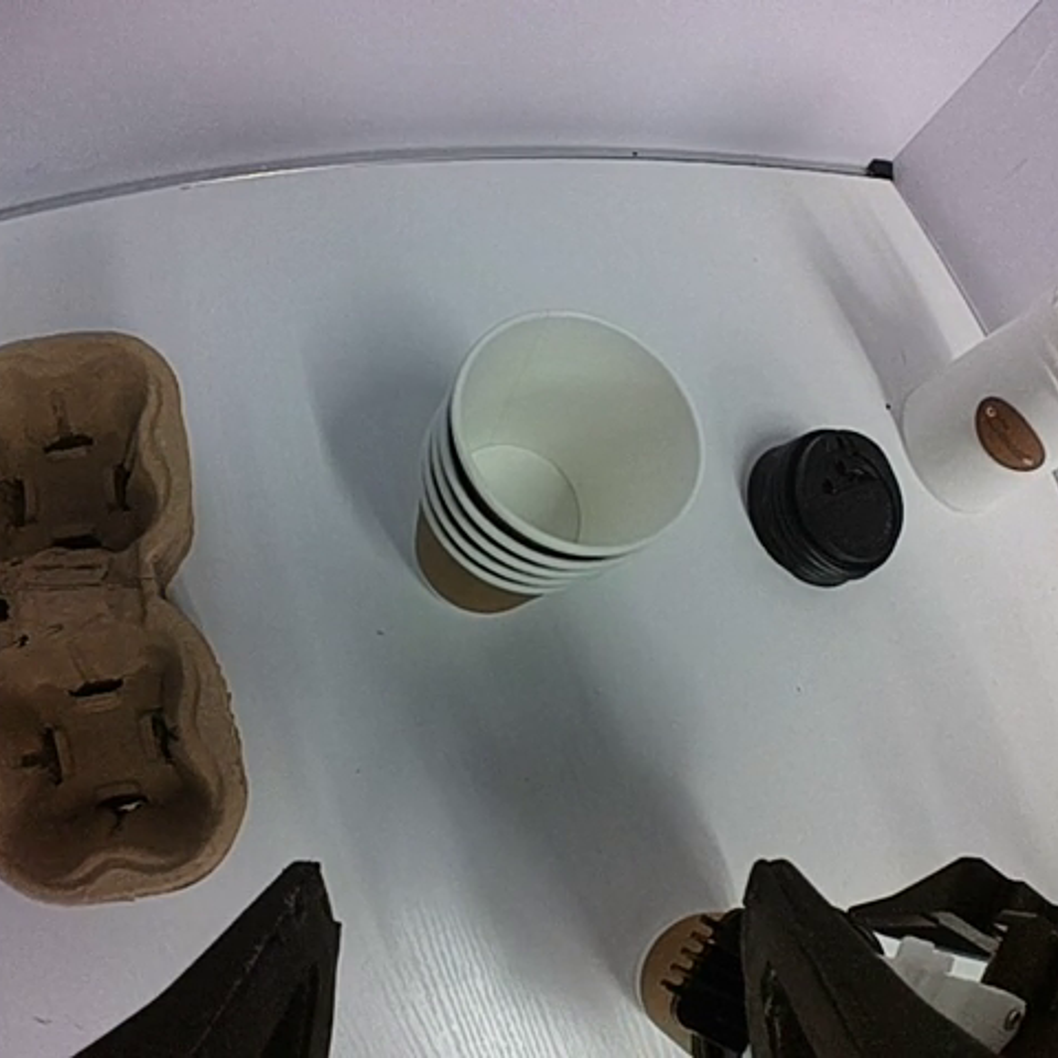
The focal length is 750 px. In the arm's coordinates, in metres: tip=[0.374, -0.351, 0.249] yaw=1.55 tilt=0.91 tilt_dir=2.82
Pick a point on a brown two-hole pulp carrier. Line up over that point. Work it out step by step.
Brown two-hole pulp carrier: at (69, 618)
Going straight down, the gripper lands at: (353, 844)
Error right in the picture ≈ -0.115 m
Error up in the picture ≈ 0.068 m
Picture right, in the arm's axes = (cos(yaw), sin(yaw)) = (cos(1.55), sin(1.55)) = (0.021, 1.000)
Picture up, in the arm's axes = (-sin(yaw), cos(yaw)) = (-1.000, 0.021)
Move = error right × picture right + error up × picture up = -0.115 × (0.021, 1.000) + 0.068 × (-1.000, 0.021) = (-0.070, -0.114) m
New position = tip + move = (0.374, -0.351) + (-0.070, -0.114) = (0.304, -0.465) m
Distance to move = √((-0.070)² + (-0.114)²) = 0.134 m
Lined up before the move (within 0.02 m)? 0.134 ≥ 0.02, so no
